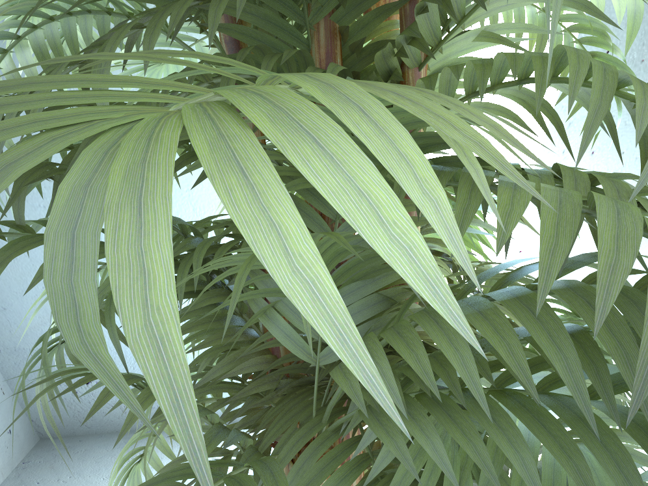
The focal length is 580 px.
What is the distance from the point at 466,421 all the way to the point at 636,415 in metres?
0.08

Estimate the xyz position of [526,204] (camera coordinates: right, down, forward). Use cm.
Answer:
(9, -2, 26)

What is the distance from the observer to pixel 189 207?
1675 millimetres

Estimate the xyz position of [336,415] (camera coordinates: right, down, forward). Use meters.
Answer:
(0.01, 0.13, 0.45)

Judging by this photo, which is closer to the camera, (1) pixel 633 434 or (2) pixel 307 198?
(1) pixel 633 434

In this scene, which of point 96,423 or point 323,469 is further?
point 96,423

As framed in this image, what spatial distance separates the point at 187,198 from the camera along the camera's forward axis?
5.41 feet

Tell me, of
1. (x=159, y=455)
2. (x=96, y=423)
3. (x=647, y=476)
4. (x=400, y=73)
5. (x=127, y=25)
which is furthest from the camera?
(x=96, y=423)

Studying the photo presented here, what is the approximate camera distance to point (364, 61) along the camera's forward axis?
0.52m

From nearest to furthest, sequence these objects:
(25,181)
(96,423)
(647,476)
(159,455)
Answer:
(647,476) < (25,181) < (159,455) < (96,423)

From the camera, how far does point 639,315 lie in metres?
0.26

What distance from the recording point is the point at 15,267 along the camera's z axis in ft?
5.75

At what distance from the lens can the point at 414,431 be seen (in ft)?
1.08

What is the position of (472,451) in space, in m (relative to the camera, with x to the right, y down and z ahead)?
(0.08, 0.11, 0.30)

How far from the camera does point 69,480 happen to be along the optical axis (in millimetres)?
2036

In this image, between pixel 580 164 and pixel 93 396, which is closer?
pixel 580 164

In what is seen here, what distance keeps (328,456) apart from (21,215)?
12.8 inches

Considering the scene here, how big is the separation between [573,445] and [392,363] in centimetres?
18

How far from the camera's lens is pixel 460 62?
0.52 m

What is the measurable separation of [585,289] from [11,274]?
185 centimetres

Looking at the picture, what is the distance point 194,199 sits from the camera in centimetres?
166

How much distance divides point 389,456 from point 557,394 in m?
0.12

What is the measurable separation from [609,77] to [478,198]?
13cm
